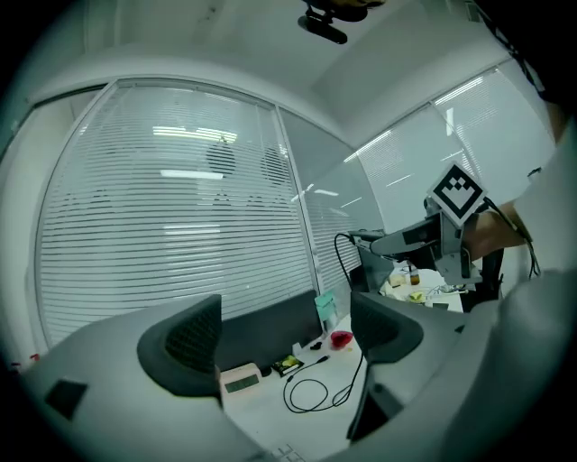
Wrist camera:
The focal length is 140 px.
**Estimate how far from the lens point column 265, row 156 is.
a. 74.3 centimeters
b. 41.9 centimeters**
a

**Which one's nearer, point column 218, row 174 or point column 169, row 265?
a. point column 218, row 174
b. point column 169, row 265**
b

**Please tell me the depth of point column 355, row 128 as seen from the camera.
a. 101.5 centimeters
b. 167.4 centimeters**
b

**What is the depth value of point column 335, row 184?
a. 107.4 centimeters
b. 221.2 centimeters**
a

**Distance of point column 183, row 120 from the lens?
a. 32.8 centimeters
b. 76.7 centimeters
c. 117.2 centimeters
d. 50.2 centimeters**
d

